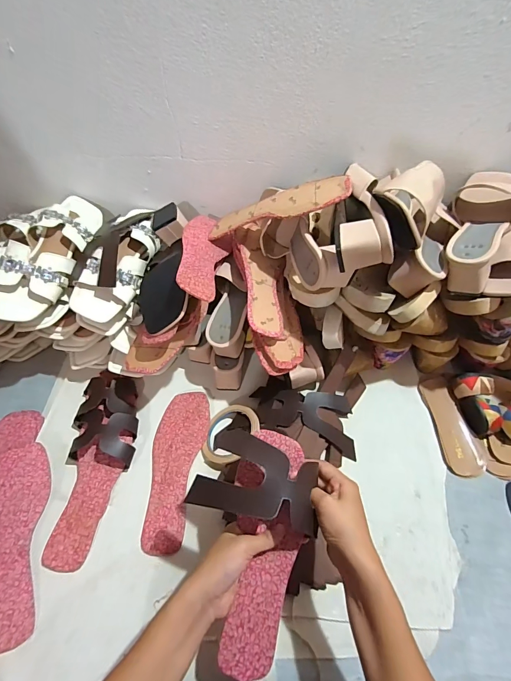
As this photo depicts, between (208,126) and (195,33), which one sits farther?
(208,126)

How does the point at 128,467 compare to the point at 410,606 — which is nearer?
the point at 410,606

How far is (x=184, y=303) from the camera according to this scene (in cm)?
49.1

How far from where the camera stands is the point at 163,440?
0.584 m

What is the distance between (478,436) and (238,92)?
65.6 cm

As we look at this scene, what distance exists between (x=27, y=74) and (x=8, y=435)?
53.4 centimetres

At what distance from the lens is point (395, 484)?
552 mm

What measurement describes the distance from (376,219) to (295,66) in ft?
0.804

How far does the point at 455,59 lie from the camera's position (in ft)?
1.521

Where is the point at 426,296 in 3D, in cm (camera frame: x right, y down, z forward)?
(23.2, -6.0, 48.3)

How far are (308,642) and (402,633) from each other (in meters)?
0.175

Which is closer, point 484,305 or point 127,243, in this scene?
point 484,305

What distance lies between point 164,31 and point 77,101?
0.172 meters

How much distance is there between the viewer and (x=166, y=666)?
322 millimetres

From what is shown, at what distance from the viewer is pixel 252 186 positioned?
2.029 ft

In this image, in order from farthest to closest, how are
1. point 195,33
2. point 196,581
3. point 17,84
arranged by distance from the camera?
1. point 17,84
2. point 195,33
3. point 196,581

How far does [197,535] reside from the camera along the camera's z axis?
0.510 meters

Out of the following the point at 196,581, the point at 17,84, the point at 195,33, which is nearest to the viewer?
the point at 196,581

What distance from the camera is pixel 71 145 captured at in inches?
22.48

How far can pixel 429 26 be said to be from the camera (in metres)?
0.435

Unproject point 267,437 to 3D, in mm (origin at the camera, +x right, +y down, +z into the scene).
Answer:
(13, 115, 427)

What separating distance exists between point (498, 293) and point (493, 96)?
0.282m

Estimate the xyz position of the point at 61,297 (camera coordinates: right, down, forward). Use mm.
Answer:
(-303, -68, 548)
